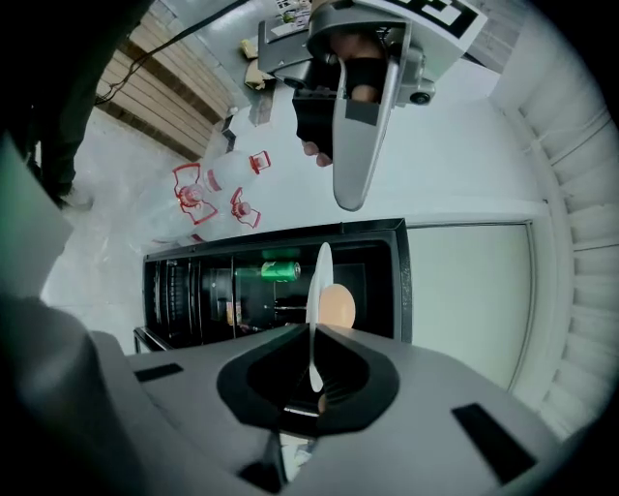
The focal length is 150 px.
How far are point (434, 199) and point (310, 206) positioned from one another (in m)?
0.67

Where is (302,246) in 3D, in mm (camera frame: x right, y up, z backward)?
(-20, 5, -276)

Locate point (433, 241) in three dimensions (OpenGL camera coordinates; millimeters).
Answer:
(740, 47, -748)

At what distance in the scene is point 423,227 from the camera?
2.520ft

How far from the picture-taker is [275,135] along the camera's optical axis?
0.93 metres

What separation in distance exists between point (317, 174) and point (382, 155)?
1.309 feet

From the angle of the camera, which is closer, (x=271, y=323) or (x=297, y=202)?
(x=271, y=323)

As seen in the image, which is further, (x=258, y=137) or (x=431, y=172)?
(x=258, y=137)

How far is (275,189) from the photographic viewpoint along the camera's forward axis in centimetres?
87.0

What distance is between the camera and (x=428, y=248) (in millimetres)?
756

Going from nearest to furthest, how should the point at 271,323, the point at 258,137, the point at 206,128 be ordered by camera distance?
the point at 271,323 → the point at 206,128 → the point at 258,137

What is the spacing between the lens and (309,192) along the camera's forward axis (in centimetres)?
81.6

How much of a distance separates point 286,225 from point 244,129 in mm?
1036

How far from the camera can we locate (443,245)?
729 millimetres

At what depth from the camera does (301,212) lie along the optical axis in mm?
819

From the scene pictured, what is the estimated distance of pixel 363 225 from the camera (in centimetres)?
23.8

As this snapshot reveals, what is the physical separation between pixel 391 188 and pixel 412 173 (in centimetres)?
16.1

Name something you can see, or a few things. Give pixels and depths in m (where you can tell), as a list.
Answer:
- egg [338, 306]
- plate [317, 292]
- green can [280, 271]: 0.433 m
